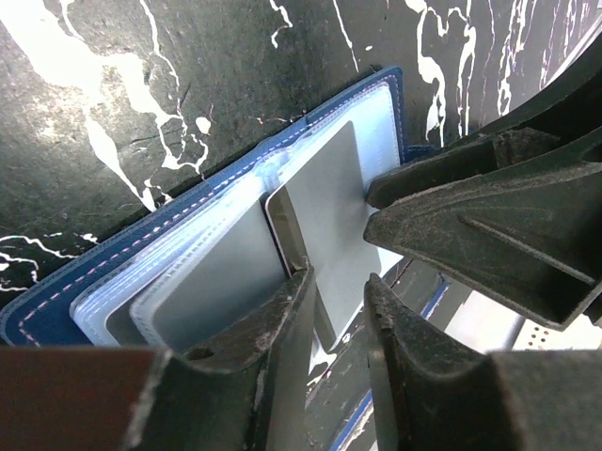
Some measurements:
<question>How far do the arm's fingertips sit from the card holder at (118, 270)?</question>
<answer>73 millimetres</answer>
